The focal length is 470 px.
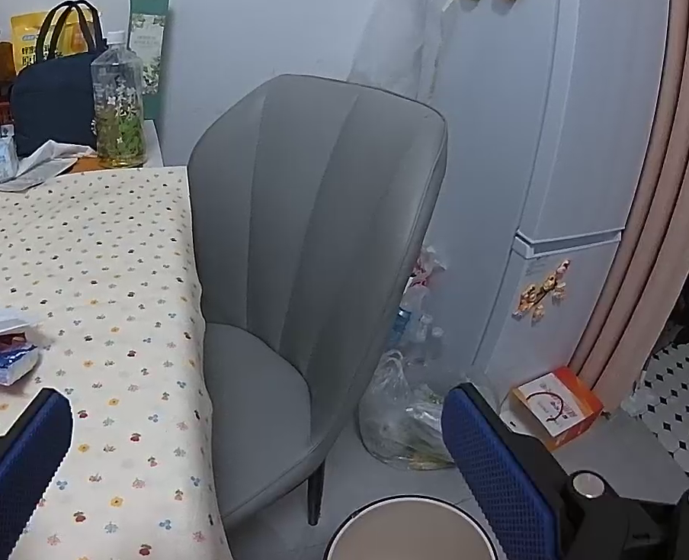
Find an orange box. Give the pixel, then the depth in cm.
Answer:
[556, 406], 126.3 cm

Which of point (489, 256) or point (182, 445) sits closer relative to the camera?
point (182, 445)

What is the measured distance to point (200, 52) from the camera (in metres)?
1.04

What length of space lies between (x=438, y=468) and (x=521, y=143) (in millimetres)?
823

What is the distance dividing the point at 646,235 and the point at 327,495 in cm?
109.2

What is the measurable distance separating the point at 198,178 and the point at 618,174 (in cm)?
102.2

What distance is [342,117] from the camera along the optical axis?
722mm

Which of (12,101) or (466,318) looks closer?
(12,101)

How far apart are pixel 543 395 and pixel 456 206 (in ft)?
2.04

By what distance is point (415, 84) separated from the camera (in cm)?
123.9

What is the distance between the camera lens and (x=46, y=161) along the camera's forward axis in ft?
2.27

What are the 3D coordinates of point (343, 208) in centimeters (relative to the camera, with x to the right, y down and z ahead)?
(-0.1, -10.5, 69.3)

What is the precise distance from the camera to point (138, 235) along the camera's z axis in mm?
526

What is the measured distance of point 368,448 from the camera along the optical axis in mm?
1190

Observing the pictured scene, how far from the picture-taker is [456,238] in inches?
49.50

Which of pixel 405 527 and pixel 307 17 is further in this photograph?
pixel 307 17

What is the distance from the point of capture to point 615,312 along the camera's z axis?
1.25m

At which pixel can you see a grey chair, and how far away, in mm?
[316,228], 741 mm

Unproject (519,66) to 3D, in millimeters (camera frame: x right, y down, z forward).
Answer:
(412, -461, 924)
